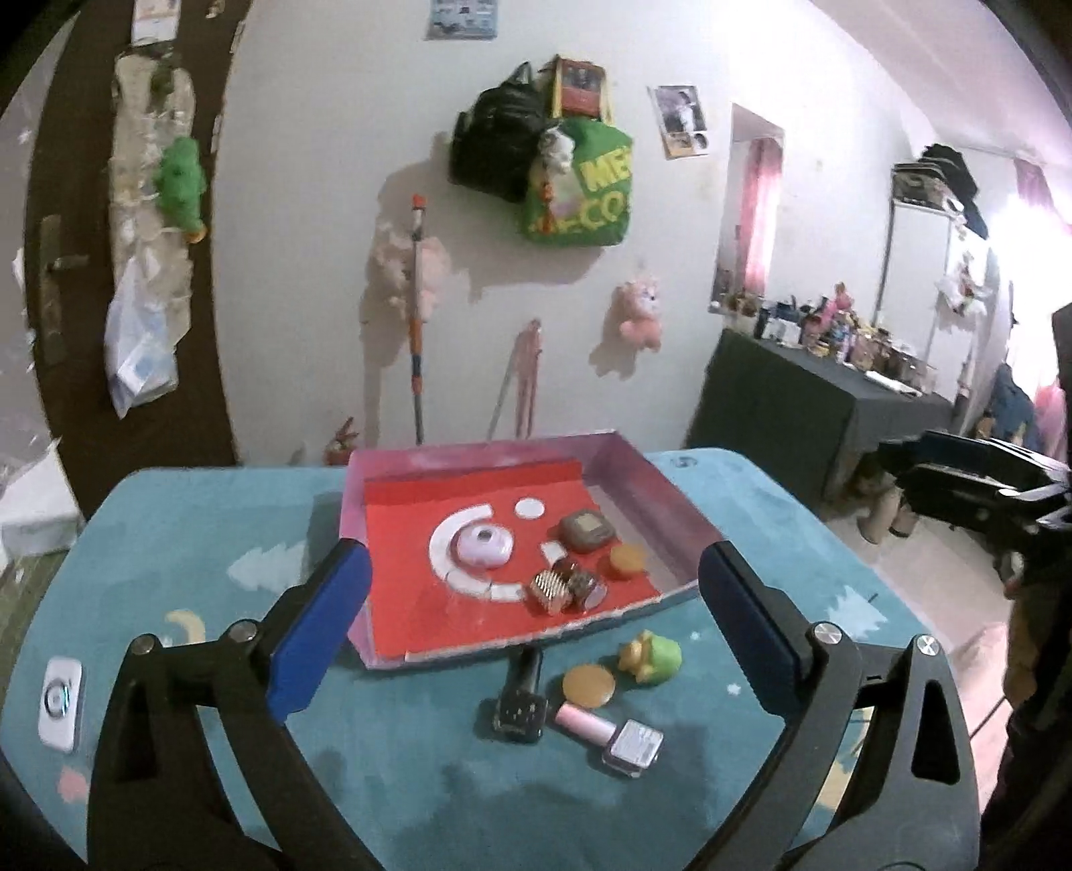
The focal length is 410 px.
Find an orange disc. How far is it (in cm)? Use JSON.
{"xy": [627, 560], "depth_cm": 36.8}
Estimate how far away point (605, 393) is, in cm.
148.7
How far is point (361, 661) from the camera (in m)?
0.258
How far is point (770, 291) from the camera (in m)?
1.457
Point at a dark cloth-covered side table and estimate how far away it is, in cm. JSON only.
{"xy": [805, 409], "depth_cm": 109.4}
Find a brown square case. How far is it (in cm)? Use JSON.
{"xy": [585, 531], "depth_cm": 39.9}
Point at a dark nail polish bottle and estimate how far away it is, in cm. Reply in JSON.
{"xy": [520, 697], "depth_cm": 23.5}
